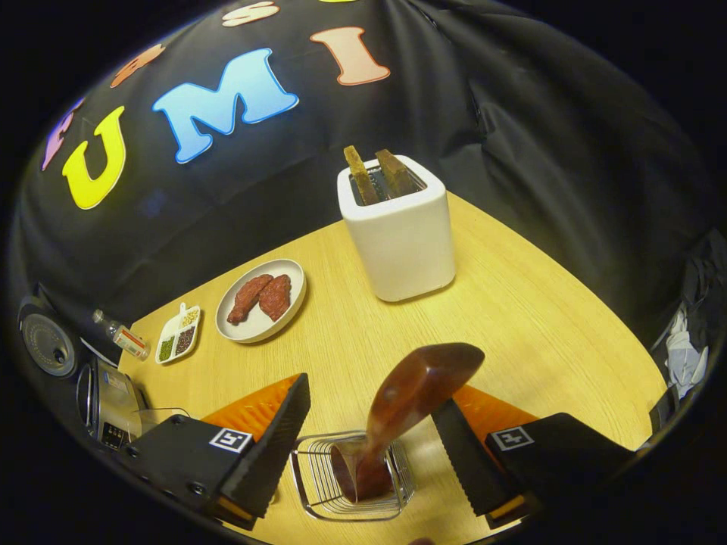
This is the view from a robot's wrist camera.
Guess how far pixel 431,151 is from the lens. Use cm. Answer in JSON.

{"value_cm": 65.5}

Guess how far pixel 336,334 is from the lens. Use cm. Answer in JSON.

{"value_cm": 32.9}

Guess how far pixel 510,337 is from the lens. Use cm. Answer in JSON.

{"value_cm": 23.9}

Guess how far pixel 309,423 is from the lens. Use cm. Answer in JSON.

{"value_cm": 23.4}

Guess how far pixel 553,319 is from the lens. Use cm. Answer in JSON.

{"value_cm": 22.9}

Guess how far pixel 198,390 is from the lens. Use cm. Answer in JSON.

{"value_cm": 31.4}

